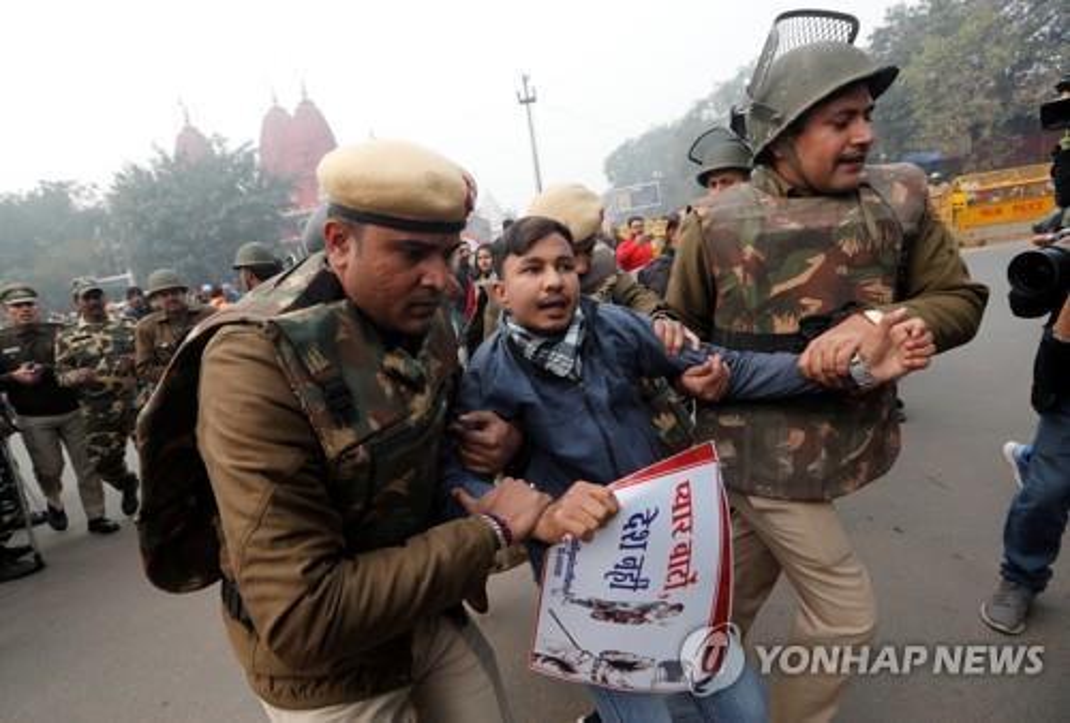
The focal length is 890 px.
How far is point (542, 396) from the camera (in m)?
1.796
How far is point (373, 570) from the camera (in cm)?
134.6
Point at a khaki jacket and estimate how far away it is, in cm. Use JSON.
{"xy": [304, 544], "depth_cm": 130.6}
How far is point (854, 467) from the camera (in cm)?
195.7
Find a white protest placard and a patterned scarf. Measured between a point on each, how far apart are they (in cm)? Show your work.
White protest placard: pixel (643, 585), depth ≈ 163.3 cm
Patterned scarf: pixel (551, 347), depth ≈ 181.4 cm
Difference in the image plane ≈ 47.0 cm
Depth difference = 181.4 - 163.3 = 18.1 cm
Distance = sqrt(difference in the image plane^2 + depth difference^2) = sqrt(47.0^2 + 18.1^2) = 50.4 cm
